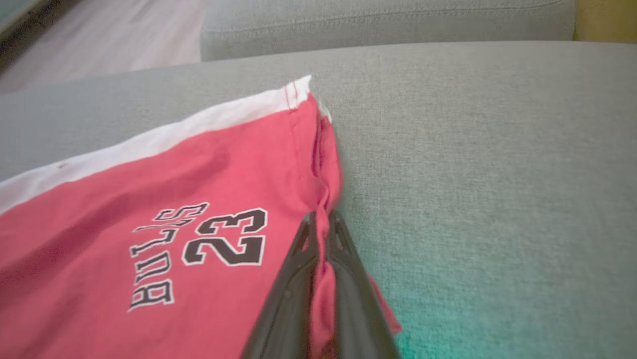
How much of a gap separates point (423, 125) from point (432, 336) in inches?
4.69

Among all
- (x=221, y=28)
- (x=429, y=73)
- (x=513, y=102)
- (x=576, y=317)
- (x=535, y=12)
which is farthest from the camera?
(x=221, y=28)

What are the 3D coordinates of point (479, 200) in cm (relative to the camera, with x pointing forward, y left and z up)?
(12.4, -8.2, -0.1)

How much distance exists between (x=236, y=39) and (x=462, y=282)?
417 millimetres

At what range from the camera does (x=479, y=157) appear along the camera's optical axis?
13.7 centimetres

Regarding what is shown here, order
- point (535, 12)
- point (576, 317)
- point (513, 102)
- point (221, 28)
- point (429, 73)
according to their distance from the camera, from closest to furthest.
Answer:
point (576, 317), point (513, 102), point (429, 73), point (535, 12), point (221, 28)

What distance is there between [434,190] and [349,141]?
0.059 meters

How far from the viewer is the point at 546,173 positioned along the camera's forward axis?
126mm

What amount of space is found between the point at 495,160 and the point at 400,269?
0.276 feet

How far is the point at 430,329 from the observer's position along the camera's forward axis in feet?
0.328

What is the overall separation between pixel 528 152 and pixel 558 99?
0.191 ft

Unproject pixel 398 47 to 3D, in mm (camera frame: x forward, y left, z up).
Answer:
(216, -72, 136)

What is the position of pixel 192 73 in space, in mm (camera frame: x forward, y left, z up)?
(246, 129, 128)

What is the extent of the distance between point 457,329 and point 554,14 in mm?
415

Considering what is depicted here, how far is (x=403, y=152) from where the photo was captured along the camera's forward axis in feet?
0.479

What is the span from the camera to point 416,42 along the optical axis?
31.7cm

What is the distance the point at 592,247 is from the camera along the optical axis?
10.5 cm

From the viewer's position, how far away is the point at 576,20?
0.291 m

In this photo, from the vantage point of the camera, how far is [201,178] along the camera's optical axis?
130mm

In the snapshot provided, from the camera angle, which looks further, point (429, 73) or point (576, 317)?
point (429, 73)

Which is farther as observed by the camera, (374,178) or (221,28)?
(221,28)

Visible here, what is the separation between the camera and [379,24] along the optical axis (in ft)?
1.028

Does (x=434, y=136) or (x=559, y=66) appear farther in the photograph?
(x=559, y=66)
